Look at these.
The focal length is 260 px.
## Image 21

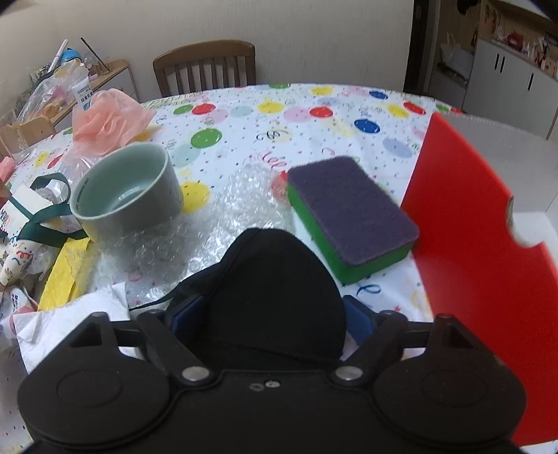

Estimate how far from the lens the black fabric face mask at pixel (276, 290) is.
13.3 centimetres
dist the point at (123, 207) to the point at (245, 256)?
8.2 centimetres
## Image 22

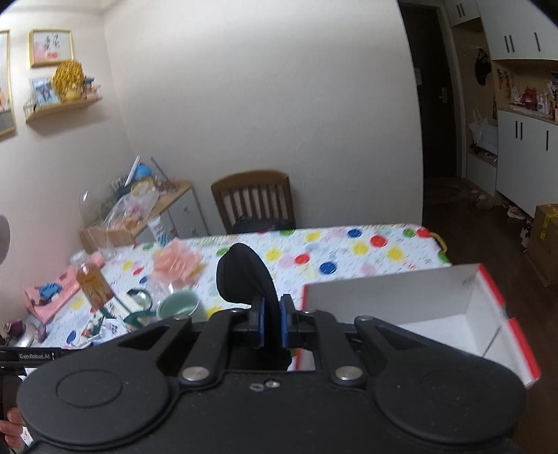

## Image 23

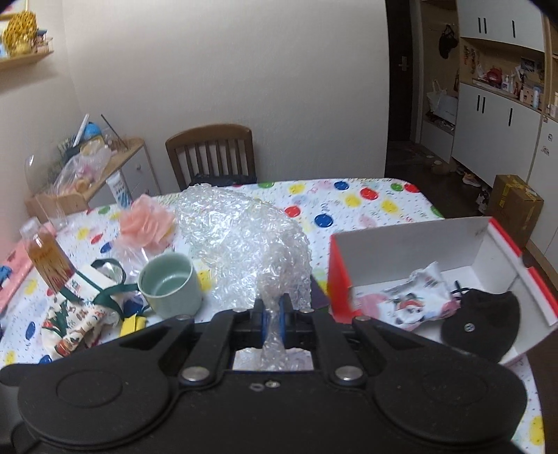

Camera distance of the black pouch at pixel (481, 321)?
24.8 centimetres
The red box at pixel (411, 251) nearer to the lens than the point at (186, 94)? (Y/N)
Y
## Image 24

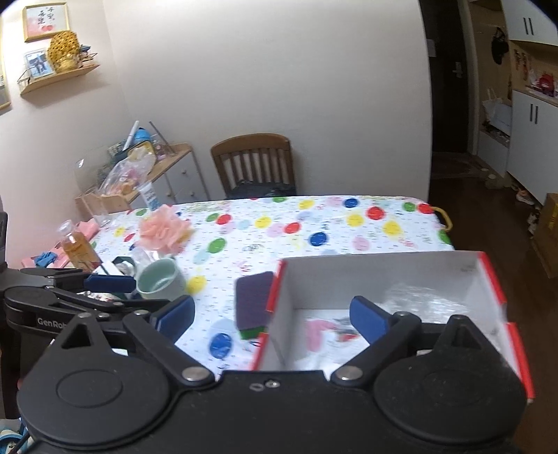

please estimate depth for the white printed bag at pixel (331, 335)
30.5 centimetres
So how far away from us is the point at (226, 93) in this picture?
113.3 centimetres
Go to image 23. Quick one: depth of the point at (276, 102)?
111.4 centimetres
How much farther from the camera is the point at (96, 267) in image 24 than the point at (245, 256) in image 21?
35.5 centimetres
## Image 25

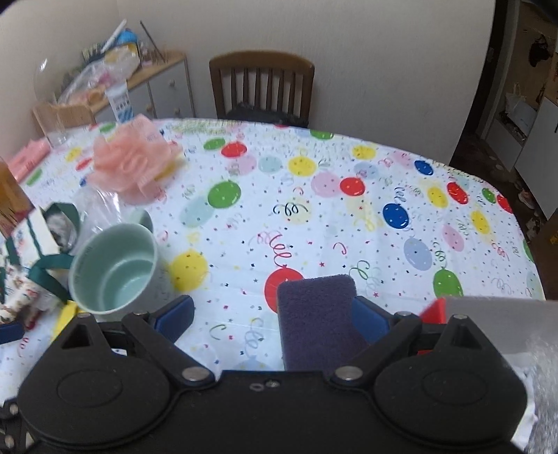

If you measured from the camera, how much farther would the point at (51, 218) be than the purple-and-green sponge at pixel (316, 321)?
3.4 centimetres
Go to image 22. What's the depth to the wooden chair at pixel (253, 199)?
141.0 centimetres
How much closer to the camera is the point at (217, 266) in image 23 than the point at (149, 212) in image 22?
90.5 centimetres
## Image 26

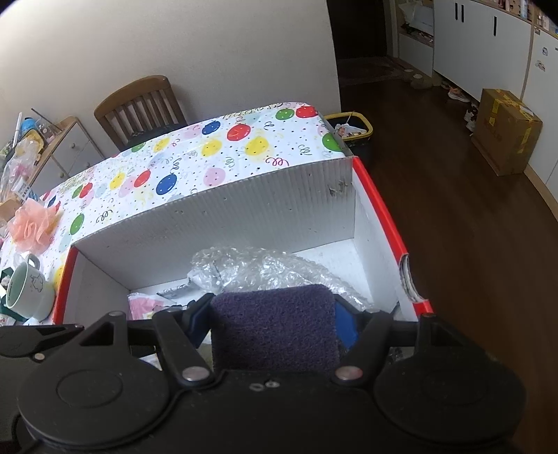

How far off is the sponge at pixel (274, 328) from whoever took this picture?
11.3 centimetres
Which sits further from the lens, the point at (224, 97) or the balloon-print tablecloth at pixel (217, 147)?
The point at (224, 97)
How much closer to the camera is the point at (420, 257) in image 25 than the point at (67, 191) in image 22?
62.6 centimetres
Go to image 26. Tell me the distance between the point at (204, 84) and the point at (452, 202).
131.2 centimetres
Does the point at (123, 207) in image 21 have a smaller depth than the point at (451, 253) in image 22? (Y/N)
Y
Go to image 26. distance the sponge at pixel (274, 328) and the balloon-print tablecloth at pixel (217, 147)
37.0 centimetres
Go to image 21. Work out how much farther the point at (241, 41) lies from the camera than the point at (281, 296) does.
65.2 centimetres
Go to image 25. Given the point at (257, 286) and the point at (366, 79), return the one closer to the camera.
The point at (257, 286)
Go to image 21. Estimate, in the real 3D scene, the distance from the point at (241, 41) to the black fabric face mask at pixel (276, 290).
101.8 centimetres
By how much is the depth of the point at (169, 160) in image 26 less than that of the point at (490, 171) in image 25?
126.5 centimetres
